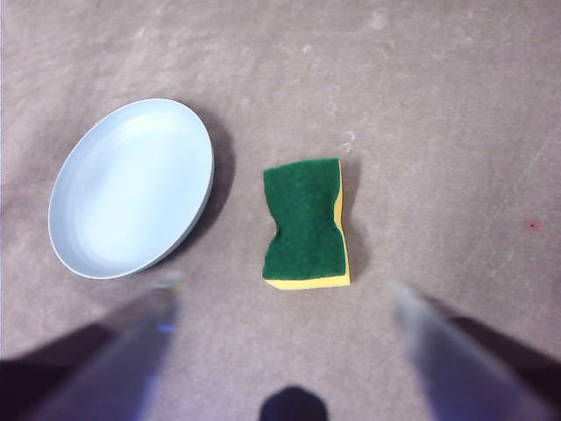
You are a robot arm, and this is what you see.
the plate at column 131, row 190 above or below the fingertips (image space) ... above
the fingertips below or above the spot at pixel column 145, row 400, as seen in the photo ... above
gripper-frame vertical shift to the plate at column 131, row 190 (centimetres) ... down: 6.5
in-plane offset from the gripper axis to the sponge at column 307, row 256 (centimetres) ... right: 1.6, then down: 7.0
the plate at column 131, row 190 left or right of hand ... left
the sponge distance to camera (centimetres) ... 30.1
